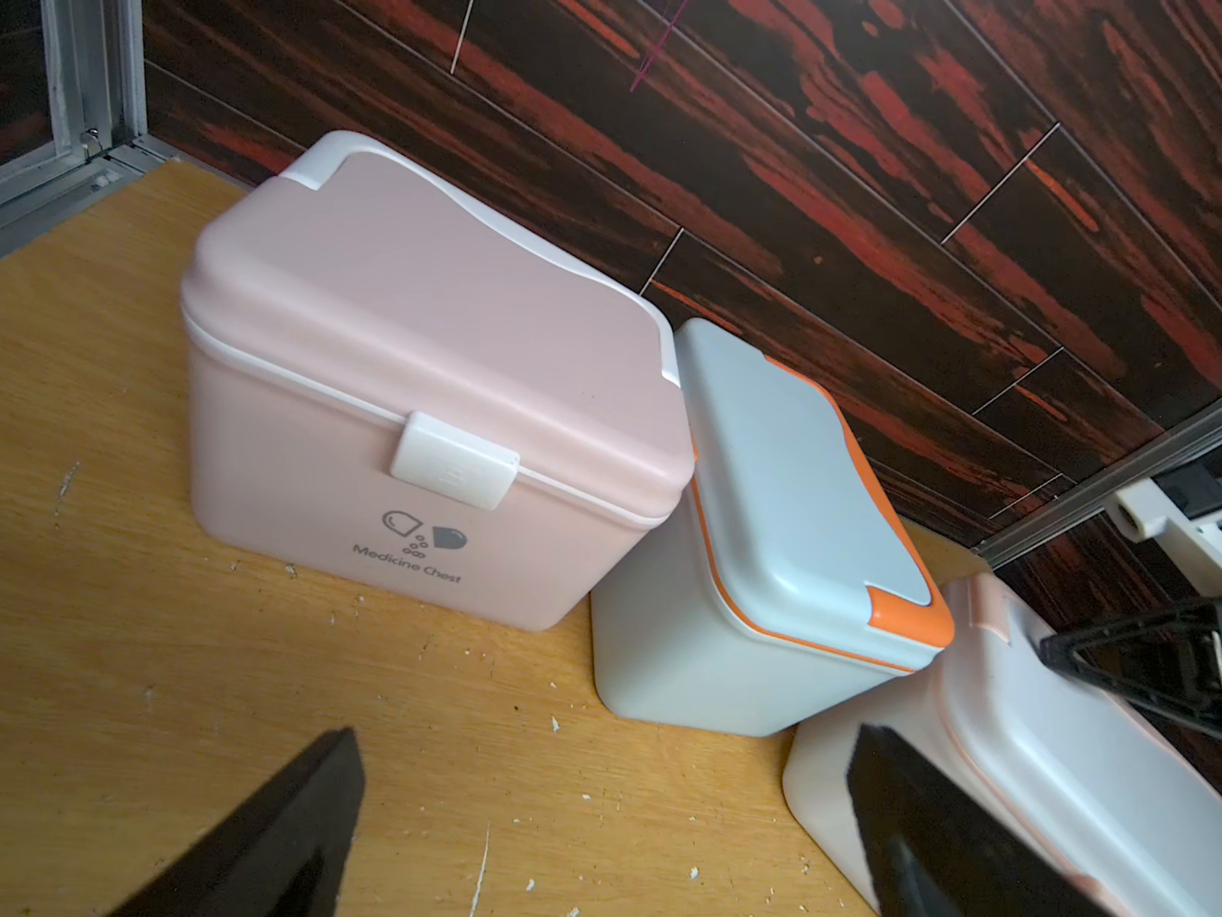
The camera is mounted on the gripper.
Estimate how far from the lens the lid at pixel [819, 571] is. 24 centimeters
Estimate how far from the lens the white latch at pixel [448, 460] is. 21 centimeters
Quick check: how far is the white latch at pixel [448, 460] from the lid at pixel [819, 571]? 17 centimeters
Give an estimate of the overall length of the white latch at pixel [448, 460]. 5 centimeters
